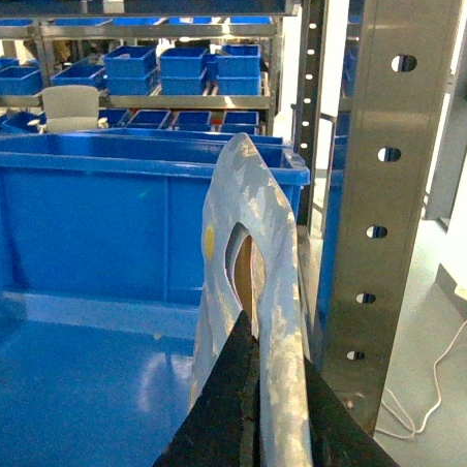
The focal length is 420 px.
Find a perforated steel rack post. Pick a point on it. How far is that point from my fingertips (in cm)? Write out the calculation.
Where the fingertips would meet: pixel (256, 322), depth ≈ 10.1 cm
Perforated steel rack post: pixel (396, 178), depth ≈ 24.8 cm
Ahead = object depth − fingertip depth = 24.8 − 10.1 = 14.7 cm
Right of the fingertips ≈ 9.6 cm
Down from the fingertips ≈ -5.3 cm
Straight-line distance = √(ahead² + right² + down²) = √(14.7² + 9.6² + (-5.3)²) = 18.3 cm
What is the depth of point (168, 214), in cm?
42.7
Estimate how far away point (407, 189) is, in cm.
25.0
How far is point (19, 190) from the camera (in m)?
0.443
